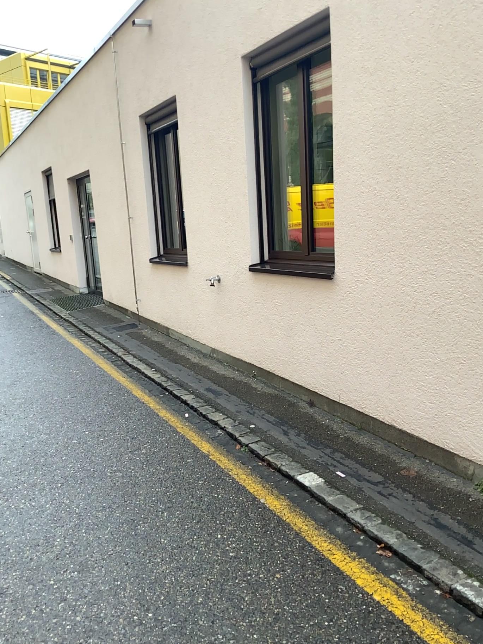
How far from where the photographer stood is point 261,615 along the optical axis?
2215mm

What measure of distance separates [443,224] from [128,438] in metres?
2.48

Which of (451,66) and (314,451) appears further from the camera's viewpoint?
(314,451)

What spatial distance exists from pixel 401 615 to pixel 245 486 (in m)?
1.22

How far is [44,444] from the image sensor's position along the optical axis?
3.82 m

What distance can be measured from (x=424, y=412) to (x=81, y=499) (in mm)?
2041

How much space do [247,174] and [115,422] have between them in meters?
2.29

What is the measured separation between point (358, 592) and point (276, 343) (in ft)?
8.34

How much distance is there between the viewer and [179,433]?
4.03 metres

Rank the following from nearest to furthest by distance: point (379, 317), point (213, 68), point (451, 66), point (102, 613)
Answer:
point (102, 613) < point (451, 66) < point (379, 317) < point (213, 68)

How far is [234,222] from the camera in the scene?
4923 millimetres

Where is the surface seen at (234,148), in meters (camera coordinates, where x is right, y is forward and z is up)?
(-0.06, 4.73, 1.47)

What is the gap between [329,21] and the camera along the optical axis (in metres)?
3.58

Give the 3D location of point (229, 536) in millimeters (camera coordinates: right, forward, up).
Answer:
(-59, 2744, -1045)

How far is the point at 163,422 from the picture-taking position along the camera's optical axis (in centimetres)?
423

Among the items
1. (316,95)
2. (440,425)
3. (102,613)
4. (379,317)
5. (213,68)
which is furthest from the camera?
(213,68)

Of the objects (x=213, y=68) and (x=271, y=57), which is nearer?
(x=271, y=57)

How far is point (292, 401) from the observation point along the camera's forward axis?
4486mm

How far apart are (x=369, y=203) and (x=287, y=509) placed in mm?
1883

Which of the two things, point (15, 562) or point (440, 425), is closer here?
point (15, 562)

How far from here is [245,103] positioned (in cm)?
461

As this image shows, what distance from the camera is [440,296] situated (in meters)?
3.08

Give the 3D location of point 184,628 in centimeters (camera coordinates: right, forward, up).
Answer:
(-22, 215, -117)
